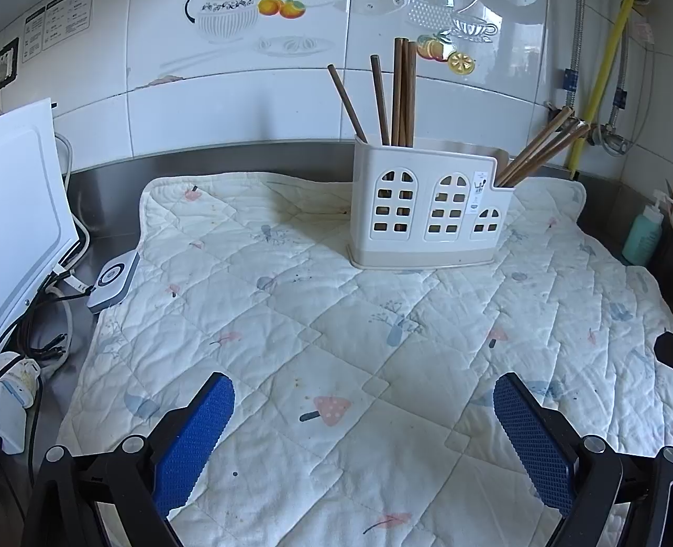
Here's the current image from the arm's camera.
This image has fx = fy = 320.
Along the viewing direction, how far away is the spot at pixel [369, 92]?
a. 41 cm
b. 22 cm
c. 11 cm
a
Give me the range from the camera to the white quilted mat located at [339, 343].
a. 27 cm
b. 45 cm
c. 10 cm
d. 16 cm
a
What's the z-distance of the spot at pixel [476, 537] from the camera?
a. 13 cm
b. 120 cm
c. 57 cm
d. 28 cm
a
